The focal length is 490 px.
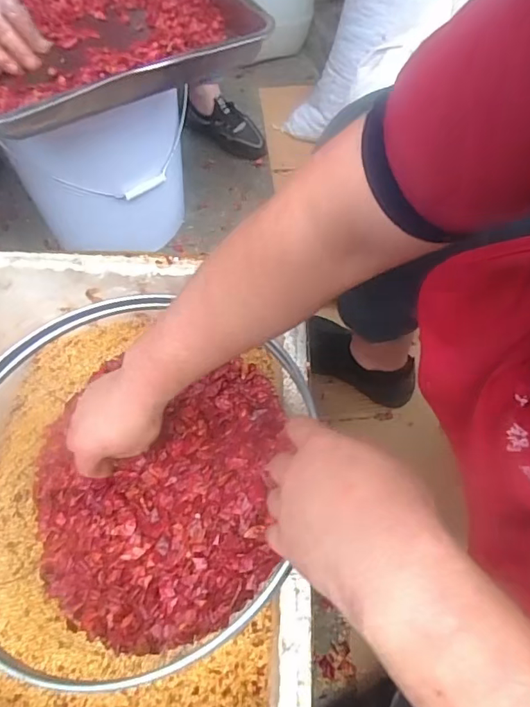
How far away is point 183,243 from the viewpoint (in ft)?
3.35

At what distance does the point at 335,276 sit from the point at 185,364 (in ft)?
0.47

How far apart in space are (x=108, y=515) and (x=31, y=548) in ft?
0.43

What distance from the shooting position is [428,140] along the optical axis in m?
0.28

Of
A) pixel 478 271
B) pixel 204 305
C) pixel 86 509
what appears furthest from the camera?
pixel 86 509

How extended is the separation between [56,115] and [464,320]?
0.50 metres

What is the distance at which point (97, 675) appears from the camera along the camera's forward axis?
1.741ft

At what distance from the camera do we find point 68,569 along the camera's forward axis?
0.51 meters

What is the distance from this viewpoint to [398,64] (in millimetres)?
733

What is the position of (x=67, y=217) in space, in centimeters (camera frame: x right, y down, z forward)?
(-36.0, -24.3, 89.9)

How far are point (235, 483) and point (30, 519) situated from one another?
268mm

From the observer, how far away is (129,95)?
1.972 feet

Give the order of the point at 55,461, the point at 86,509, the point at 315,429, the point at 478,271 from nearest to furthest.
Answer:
the point at 315,429
the point at 478,271
the point at 86,509
the point at 55,461

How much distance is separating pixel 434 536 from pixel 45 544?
0.47m

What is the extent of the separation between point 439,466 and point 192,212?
0.72 metres

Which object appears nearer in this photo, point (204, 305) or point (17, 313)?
point (204, 305)

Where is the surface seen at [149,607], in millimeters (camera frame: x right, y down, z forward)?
(-108, 236, 449)

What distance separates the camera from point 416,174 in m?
0.28

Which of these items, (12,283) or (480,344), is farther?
(12,283)

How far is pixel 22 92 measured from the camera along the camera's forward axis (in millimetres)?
621

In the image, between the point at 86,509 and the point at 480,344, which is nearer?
the point at 480,344

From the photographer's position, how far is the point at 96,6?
28.65 inches

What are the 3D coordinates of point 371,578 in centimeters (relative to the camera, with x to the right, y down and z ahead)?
(4.6, 9.9, 21.3)
